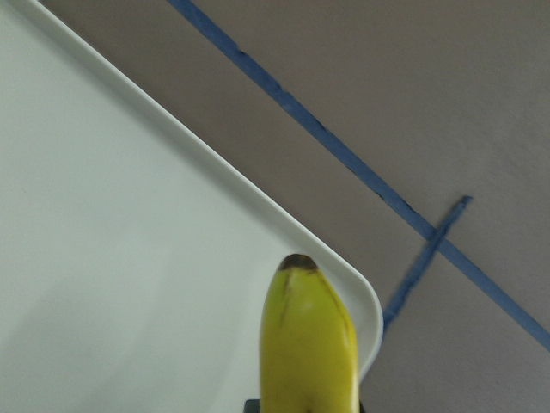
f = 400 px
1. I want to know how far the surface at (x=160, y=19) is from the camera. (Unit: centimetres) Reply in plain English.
Roughly 22.1 cm.
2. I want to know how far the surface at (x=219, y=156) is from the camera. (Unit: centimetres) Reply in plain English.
Roughly 22.0 cm.
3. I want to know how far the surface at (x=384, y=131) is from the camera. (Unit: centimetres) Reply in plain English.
Roughly 25.9 cm.
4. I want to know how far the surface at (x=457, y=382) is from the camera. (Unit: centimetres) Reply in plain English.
Roughly 27.0 cm.
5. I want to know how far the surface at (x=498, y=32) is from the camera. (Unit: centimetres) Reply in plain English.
Roughly 28.8 cm.
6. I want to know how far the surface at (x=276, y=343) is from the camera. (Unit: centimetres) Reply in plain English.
Roughly 12.2 cm.
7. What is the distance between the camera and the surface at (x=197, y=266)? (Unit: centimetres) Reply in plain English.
It's about 22.1 cm away.
